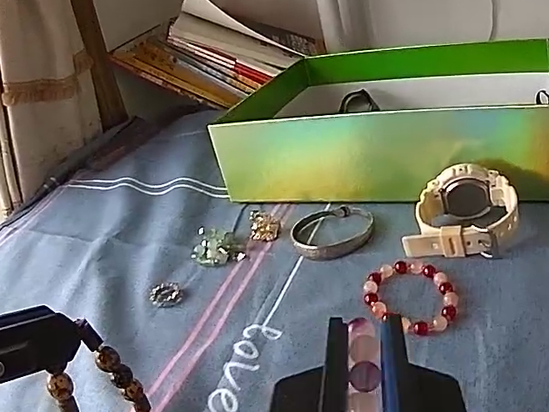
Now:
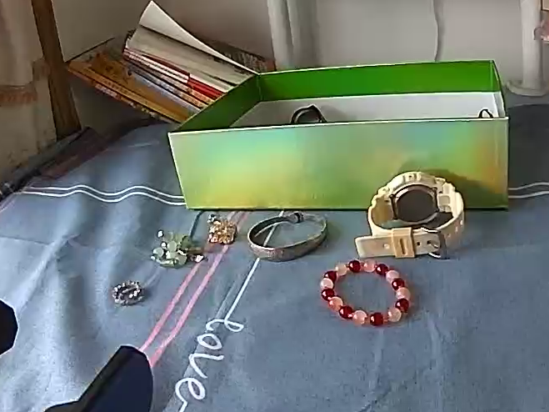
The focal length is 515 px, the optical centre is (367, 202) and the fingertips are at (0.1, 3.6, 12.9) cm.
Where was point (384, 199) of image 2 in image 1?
[433, 194]
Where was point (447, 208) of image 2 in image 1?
[501, 203]
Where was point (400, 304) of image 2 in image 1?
[447, 312]
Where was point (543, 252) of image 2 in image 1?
out of view
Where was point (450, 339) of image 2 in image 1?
[497, 352]
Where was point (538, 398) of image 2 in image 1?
out of view
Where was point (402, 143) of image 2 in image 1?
[453, 132]
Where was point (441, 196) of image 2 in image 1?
[494, 190]
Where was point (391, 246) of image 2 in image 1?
[439, 245]
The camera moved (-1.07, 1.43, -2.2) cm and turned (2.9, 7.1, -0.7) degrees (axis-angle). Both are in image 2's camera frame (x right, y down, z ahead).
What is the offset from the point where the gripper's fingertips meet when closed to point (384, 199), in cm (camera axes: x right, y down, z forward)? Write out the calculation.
In image 1: (433, 194)
Lens distortion: small
With the camera's turn undone = (433, 194) rotated by (-2.9, -7.1, 0.7) degrees = (369, 220)
Shift in y = 220 - 199 = 21 px
Pixels from centre = 220 - 202 = 18 px
Depth = (focal length × move down - pixels from centre × move ahead) / shift = (515 × 1.43 - 18 × (-2.2)) / 21 = (736.45 - (-39.6)) / 21 = 776.05 / 21 = 37.0 cm
Right of the camera = (x - centre x) × depth / focal length = (384 - 367) × 37.0 / 515 = 1.2 cm
Down from the camera = (y - centre y) × depth / focal length = (199 - 202) × 37.0 / 515 = -0.2 cm
From the fingertips = (right, down, depth) - fingertips = (1.2, -0.2, 37.0) - (0.1, 3.6, 12.9) = (1.1, -3.8, 24.1) cm
Between the fingers? no
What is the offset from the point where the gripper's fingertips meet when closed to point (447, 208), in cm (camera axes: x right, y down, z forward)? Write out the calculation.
In image 1: (501, 203)
Lens distortion: small
With the camera's turn undone = (501, 203) rotated by (-2.9, -7.1, 0.7) degrees = (435, 230)
Shift in y = 230 - 208 = 22 px
Pixels from centre = 230 - 202 = 28 px
Depth = (focal length × move down - pixels from centre × move ahead) / shift = (515 × 1.43 - 28 × (-2.2)) / 22 = (736.45 - (-61.6)) / 22 = 798.05 / 22 = 36.3 cm
Right of the camera = (x - centre x) × depth / focal length = (447 - 367) × 36.3 / 515 = 5.6 cm
Down from the camera = (y - centre y) × depth / focal length = (208 - 202) × 36.3 / 515 = 0.4 cm
From the fingertips = (right, down, depth) - fingertips = (5.6, 0.4, 36.3) - (0.1, 3.6, 12.9) = (5.5, -3.2, 23.4) cm
Between the fingers? no
